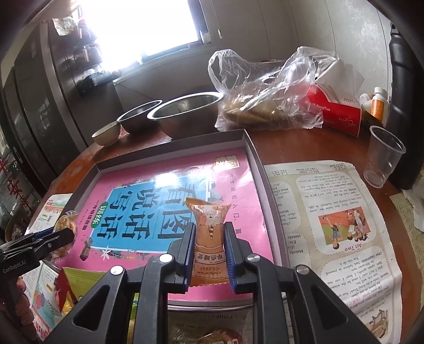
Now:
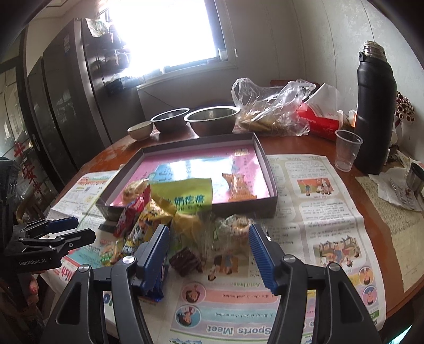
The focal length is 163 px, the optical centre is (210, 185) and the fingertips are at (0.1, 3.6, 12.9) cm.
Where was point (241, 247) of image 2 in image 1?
out of view
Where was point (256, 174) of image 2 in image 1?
[251, 212]
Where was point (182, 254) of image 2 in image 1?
out of view
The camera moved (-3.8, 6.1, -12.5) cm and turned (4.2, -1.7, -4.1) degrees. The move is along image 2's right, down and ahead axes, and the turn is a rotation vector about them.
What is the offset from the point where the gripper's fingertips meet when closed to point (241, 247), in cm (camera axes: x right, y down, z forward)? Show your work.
Match in image 1: out of view, so can't triangulate
Depth by eye: about 17.3 cm
Right of the camera: about 3.5 cm
Down from the camera: about 7.1 cm
From the fingertips = (right, down, depth) - fingertips = (3.5, 7.1, 17.3) - (0.1, 3.6, 12.9) = (3.4, 3.5, 4.4) cm
Is that point where the fingertips would close? no
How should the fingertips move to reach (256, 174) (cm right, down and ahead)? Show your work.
Match in image 1: (251, 212)
Lens distortion: small
With the camera's turn undone = (251, 212) rotated by (-4.2, 1.7, 4.1) degrees = (254, 228)
Disparity in y = 228 - 174 = 54 px
Pixels from centre = 228 - 185 = 43 px
Depth = (focal length * move down - pixels from centre * move ahead) / disparity = (163 * 6.1 - 43 * (-12.5)) / 54 = (994.3 - (-537.5)) / 54 = 1531.8 / 54 = 28.4 cm
Right of the camera: about 8.3 cm
Down from the camera: about -1.8 cm
From the fingertips = (right, down, depth) - fingertips = (8.3, -1.8, 28.4) - (0.1, 3.6, 12.9) = (8.2, -5.4, 15.5) cm
Is that point where the fingertips would close? no
